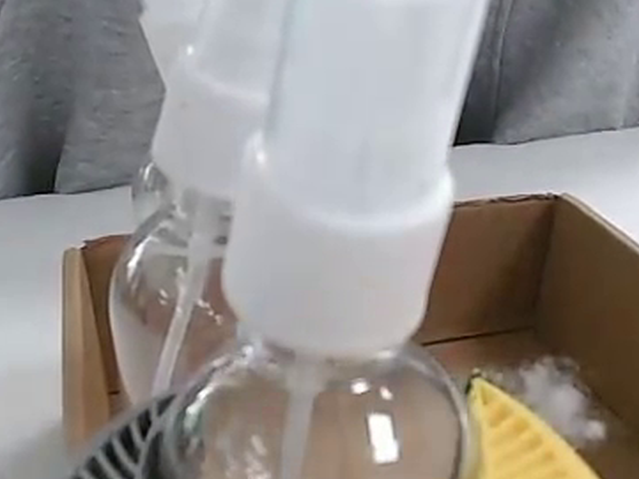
Guess how far the point at 38,343 is from the lens.
A: 252 millimetres B: 719 millimetres C: 426 millimetres
Answer: A
How far is the point at 482,281 to the point at 16,260?
A: 97 millimetres B: 56 millimetres C: 169 millimetres D: 292 millimetres
Answer: C
Am I right that the point at 560,147 is closer to the camera than the point at 482,281, or not?
A: No B: Yes
Answer: A
Is the point at 627,106 nearer to the camera than the point at 126,126, or the other way round?
A: the point at 627,106 B: the point at 126,126
Answer: B
Distance from camera to the point at 16,260: does it exceed 200 millimetres?
A: Yes B: No
Answer: A
Does the gap between the lens and the point at 98,258 exceed 400 millimetres?
A: No B: Yes
Answer: A
How far is the point at 126,126 located from the point at 560,147?
A: 214 millimetres B: 339 millimetres
Answer: A
